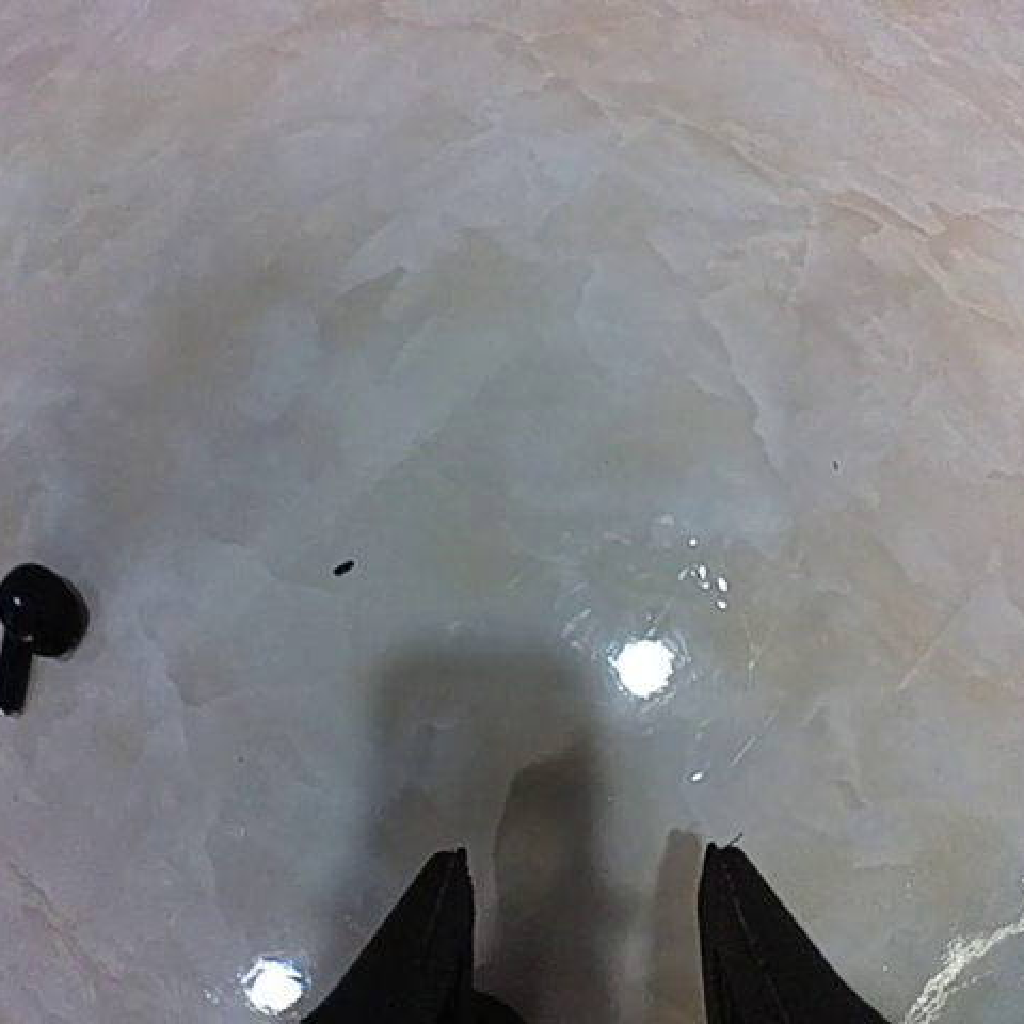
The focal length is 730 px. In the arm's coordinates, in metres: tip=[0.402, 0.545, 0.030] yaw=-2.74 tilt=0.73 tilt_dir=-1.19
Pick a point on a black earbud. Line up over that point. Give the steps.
Black earbud: pixel (41, 609)
Spot straight below the gripper: (583, 863)
Error right in the picture ≈ -0.100 m
Error up in the picture ≈ 0.039 m
Picture right, in the arm's axes = (cos(yaw), sin(yaw)) = (cos(-2.74), sin(-2.74)) = (-0.920, -0.391)
Picture up, in the arm's axes = (-sin(yaw), cos(yaw)) = (0.391, -0.920)
Move = error right × picture right + error up × picture up = -0.100 × (-0.920, -0.391) + 0.039 × (0.391, -0.920) = (0.107, 0.003) m
New position = tip + move = (0.402, 0.545) + (0.107, 0.003) = (0.509, 0.548) m
Length of the move = √(0.107² + 0.003²) = 0.107 m
Lined up to begin with (within 0.02 m)? 0.107 ≥ 0.02, so no
